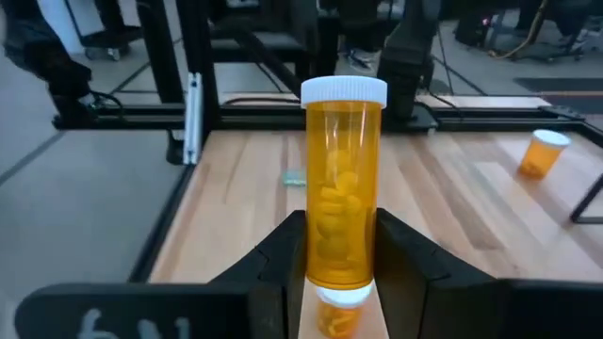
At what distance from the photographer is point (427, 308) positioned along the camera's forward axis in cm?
6.2

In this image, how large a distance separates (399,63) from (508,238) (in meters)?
0.313

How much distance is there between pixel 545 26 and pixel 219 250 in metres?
5.724

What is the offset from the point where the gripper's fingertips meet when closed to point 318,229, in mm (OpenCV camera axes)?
(-7, -1, -18)

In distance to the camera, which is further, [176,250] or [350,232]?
[176,250]

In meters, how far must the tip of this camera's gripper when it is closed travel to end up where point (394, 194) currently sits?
0.347

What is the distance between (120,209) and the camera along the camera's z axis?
156.2 cm

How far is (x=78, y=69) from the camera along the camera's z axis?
1.730ft

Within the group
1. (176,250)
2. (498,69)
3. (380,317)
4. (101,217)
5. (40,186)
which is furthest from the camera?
(498,69)

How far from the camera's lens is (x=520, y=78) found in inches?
138.17

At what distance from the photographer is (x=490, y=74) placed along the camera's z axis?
11.747ft

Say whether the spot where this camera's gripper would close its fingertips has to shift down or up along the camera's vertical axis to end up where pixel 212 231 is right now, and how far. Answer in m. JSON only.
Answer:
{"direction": "down", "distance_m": 0.055}

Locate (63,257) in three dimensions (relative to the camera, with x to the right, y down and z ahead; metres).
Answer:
(-1.058, 0.380, 1.312)

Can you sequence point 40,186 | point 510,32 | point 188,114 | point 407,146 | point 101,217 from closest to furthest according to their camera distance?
point 188,114, point 407,146, point 101,217, point 40,186, point 510,32

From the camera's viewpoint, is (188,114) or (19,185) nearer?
(188,114)

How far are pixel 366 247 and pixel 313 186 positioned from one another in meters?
0.024

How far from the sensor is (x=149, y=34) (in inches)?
62.68

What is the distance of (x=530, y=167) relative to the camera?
0.477 m

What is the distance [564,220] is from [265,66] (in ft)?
1.624

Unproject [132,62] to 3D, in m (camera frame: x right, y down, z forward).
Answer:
(-2.081, -1.299, 3.613)

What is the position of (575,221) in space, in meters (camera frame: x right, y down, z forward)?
(0.359, 0.068, 0.400)

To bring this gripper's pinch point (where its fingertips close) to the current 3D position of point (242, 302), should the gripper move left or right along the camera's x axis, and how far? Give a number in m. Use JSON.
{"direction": "left", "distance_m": 0.019}

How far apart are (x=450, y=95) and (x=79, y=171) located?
2.043 m

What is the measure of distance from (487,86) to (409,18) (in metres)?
3.387

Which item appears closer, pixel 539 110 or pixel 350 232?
pixel 350 232

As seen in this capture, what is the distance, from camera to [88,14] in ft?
11.365

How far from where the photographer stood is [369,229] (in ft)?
0.304
